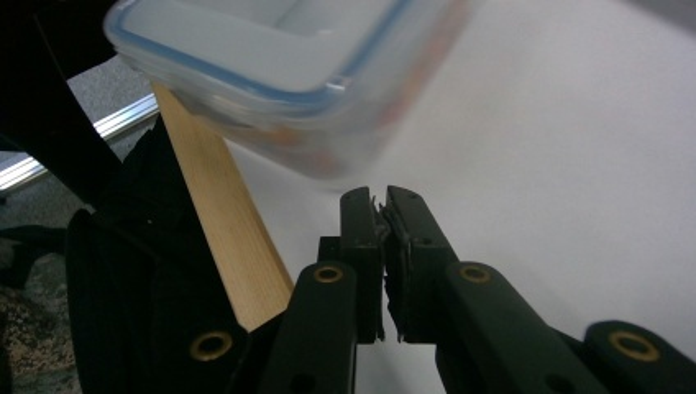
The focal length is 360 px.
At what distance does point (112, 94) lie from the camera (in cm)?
134.4

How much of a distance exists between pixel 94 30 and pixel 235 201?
0.311 m

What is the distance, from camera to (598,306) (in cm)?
12.3

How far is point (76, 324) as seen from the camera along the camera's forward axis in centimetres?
19.1

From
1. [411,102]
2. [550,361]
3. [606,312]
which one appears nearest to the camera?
[550,361]

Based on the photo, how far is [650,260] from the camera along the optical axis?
139mm

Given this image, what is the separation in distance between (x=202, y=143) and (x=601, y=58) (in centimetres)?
22.9

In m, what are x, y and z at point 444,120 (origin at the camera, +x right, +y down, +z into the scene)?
(0.049, -0.038, 0.179)

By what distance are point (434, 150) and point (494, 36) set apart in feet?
0.288

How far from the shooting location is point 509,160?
0.537 feet

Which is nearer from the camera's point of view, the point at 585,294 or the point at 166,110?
the point at 585,294

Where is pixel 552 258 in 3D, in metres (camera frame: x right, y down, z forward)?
(0.083, 0.025, 0.143)

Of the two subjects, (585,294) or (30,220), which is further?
(30,220)

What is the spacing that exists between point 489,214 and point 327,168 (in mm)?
77

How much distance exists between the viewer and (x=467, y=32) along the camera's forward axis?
209 mm

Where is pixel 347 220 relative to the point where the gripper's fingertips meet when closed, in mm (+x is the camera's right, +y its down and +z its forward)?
(-9, -1, -25)

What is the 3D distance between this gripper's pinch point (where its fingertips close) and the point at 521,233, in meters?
0.071

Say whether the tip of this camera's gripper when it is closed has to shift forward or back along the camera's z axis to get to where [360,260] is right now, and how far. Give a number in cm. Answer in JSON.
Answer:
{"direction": "back", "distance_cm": 3.5}

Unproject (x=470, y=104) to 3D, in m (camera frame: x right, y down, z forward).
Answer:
(0.063, -0.047, 0.182)

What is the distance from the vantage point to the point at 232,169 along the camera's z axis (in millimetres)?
207

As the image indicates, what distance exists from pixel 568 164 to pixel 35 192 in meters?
1.547

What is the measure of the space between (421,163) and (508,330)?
123 mm

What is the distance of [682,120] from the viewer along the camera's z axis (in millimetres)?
161

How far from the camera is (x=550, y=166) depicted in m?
0.161

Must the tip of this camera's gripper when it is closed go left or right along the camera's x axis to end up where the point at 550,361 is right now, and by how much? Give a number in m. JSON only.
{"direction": "right", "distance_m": 0.018}

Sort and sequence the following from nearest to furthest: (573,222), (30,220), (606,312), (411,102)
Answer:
1. (606,312)
2. (573,222)
3. (411,102)
4. (30,220)

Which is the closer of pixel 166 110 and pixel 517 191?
pixel 517 191
